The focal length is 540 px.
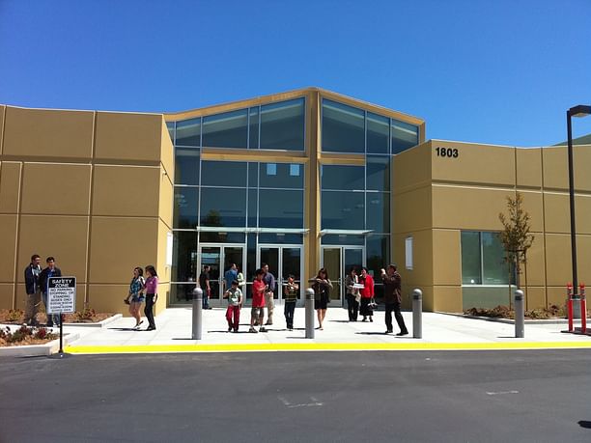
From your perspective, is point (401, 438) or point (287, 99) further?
point (287, 99)

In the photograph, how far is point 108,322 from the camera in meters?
14.6

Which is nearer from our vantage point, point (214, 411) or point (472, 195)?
point (214, 411)

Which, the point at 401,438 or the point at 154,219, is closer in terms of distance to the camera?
the point at 401,438

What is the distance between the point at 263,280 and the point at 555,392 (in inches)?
313

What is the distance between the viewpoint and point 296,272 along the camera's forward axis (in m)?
22.3

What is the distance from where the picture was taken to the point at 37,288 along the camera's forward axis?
13.2m

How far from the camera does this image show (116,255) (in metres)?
16.7

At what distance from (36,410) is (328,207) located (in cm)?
1758

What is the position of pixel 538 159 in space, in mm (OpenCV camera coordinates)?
(9630, -2451, 21241)

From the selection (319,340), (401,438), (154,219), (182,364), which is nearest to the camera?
(401,438)

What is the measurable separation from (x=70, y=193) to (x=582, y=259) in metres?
19.0

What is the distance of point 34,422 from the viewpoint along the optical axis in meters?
5.78

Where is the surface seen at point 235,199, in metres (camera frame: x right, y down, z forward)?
(-2.53, -0.93, 22.44)

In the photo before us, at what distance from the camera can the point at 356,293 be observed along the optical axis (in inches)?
656

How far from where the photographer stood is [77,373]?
8.41 meters

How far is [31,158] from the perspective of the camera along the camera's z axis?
54.4 ft

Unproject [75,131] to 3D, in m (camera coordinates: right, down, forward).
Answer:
(-6.89, -2.82, 16.80)

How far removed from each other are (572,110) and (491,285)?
7080mm

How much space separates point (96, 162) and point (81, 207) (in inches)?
58.8

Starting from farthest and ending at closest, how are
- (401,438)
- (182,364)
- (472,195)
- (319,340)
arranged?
(472,195) → (319,340) → (182,364) → (401,438)

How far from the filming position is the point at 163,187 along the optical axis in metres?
18.4

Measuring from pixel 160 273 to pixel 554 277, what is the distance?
14.9 metres
